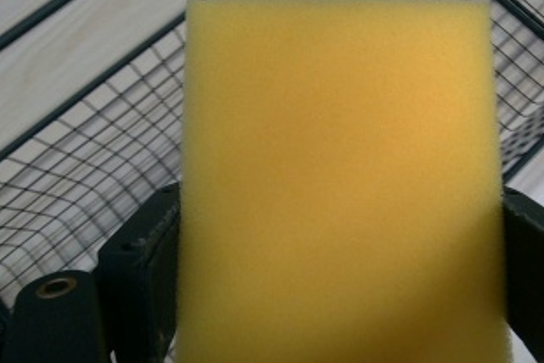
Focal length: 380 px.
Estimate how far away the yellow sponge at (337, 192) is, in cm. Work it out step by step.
Real span ≈ 6.7 cm
Edge pixels: (181, 192), (501, 192)
Span in pixels = 501 - 181 = 320 px
Depth = focal length × real span / span in pixels = 380 × 6.7 / 320 = 8.0 cm
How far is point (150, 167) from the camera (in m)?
0.234
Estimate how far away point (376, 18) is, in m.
0.078
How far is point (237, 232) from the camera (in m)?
0.076
